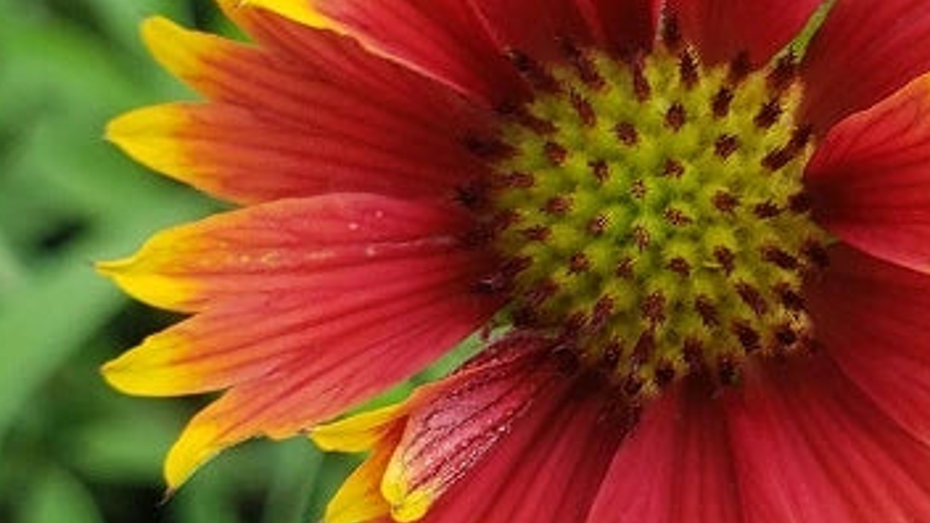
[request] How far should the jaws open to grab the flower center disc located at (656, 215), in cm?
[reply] The flower center disc located at (656, 215): about 2.2 centimeters.
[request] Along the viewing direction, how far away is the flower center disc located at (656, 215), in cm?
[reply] Approximately 17.4 centimeters.
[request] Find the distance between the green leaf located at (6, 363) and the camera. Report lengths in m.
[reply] 0.237 meters, roughly.
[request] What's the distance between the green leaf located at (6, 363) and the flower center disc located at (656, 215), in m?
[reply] Straight line: 0.086 meters.
